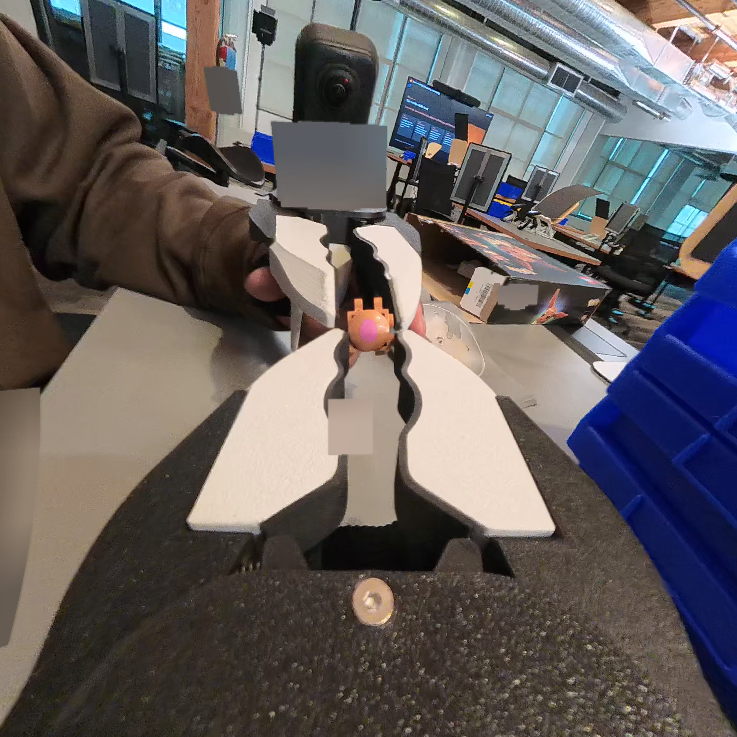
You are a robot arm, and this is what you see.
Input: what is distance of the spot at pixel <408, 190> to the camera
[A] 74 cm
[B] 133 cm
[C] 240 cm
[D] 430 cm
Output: D
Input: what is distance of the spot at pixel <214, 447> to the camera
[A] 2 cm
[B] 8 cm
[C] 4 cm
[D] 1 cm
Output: B
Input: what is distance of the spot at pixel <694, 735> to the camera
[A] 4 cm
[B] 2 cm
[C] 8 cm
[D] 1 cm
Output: A
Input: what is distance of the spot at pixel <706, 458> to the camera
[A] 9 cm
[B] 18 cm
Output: B
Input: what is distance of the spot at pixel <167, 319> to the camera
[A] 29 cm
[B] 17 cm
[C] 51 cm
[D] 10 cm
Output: A
